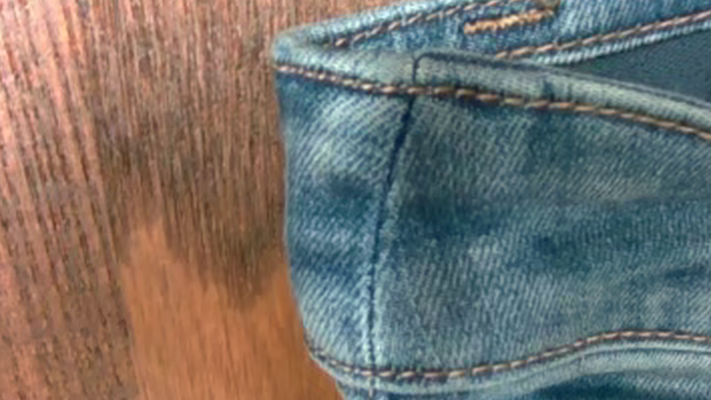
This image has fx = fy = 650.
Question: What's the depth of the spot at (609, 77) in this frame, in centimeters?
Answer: 8.5 cm

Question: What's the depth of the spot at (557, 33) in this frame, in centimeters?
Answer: 8.5 cm

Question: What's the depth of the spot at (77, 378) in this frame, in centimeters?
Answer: 9.2 cm

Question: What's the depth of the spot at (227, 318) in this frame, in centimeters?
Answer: 9.2 cm

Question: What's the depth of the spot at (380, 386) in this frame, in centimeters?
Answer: 8.8 cm

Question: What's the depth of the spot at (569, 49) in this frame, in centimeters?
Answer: 8.5 cm

